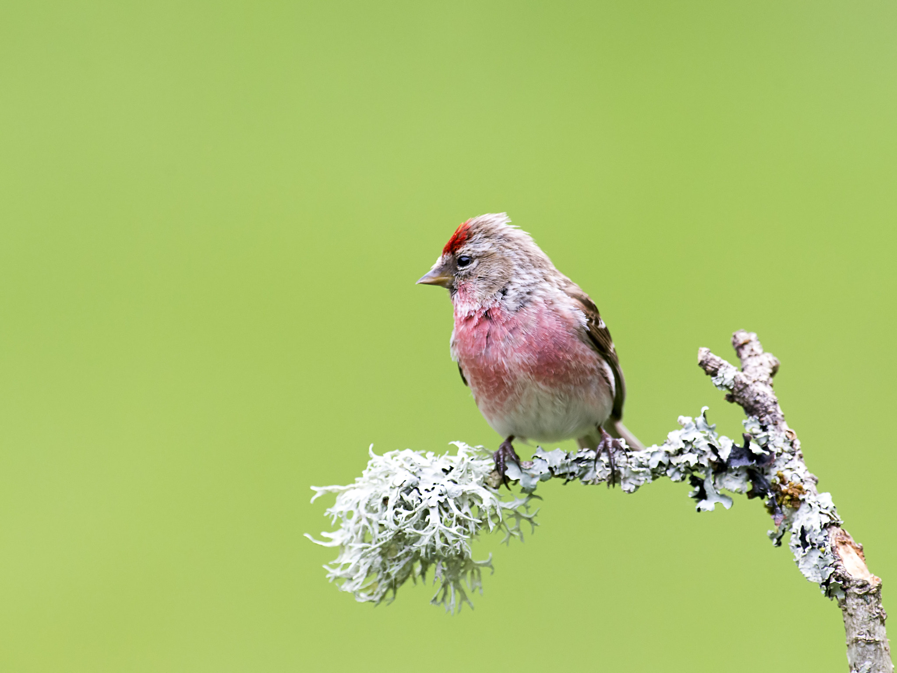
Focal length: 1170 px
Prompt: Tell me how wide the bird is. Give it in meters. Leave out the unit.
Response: 0.05

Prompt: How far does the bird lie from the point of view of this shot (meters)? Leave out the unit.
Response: 0.37

